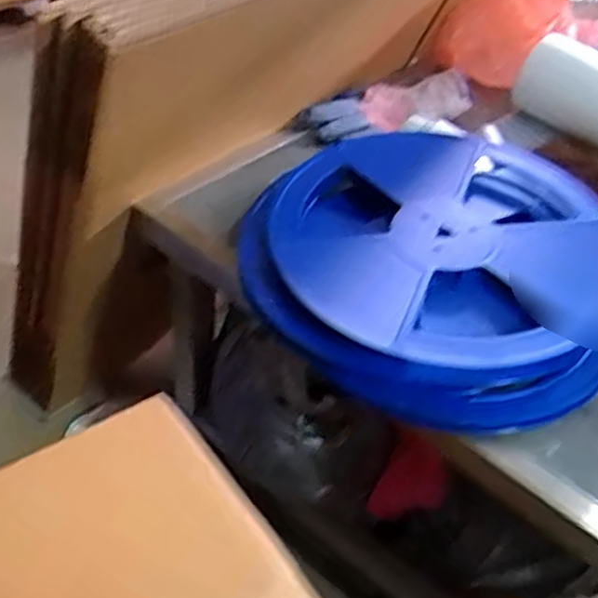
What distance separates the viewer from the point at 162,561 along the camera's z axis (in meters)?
0.43

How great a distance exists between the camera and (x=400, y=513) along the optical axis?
91.3 cm

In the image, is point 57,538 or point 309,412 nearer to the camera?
point 57,538

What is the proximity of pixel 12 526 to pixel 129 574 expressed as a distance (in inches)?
3.04

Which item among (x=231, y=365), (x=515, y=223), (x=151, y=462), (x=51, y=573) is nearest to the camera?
(x=51, y=573)

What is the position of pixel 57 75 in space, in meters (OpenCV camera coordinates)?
(-0.212, -0.195, 0.660)

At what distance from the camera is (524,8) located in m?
0.95

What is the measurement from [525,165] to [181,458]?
498mm

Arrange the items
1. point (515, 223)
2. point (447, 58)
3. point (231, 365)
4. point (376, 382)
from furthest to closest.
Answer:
point (447, 58) > point (231, 365) > point (515, 223) > point (376, 382)

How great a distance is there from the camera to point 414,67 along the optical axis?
1.03 metres

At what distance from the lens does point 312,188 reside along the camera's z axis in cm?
76.4

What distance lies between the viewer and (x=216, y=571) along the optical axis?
0.43 meters

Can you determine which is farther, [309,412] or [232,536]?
[309,412]

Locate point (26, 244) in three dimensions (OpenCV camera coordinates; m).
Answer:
(-0.325, -0.065, 0.892)

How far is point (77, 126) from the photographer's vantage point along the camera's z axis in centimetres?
67.1

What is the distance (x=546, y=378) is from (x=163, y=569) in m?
0.35

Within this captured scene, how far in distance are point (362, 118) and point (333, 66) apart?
2.67 inches

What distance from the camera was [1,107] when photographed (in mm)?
1755

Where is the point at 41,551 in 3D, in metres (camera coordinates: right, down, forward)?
(-0.152, 0.149, 0.433)

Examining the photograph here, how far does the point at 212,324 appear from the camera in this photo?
895 mm

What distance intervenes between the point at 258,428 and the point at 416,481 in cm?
18.9

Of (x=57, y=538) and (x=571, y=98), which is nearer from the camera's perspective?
(x=57, y=538)

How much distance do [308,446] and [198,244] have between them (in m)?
0.24
